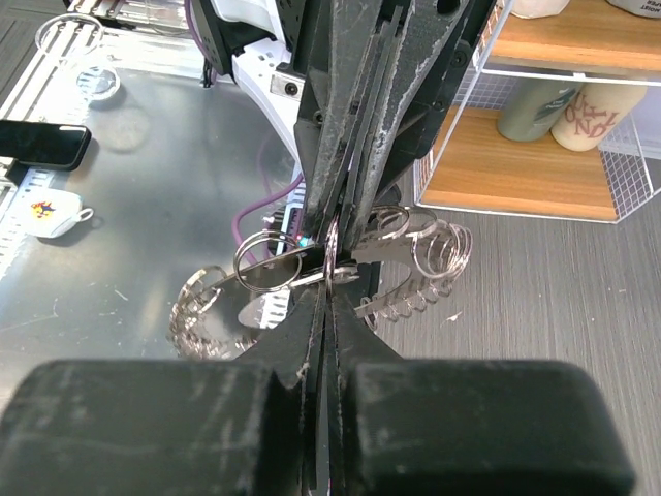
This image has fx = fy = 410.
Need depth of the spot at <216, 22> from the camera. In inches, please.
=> 17.1in
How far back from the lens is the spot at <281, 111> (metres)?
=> 0.451m
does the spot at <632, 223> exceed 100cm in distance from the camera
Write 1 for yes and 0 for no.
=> 0
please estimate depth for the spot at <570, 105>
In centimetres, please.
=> 57.7cm
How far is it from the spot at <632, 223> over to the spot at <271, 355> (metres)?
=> 0.689m
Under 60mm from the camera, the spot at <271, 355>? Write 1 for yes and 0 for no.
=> 0
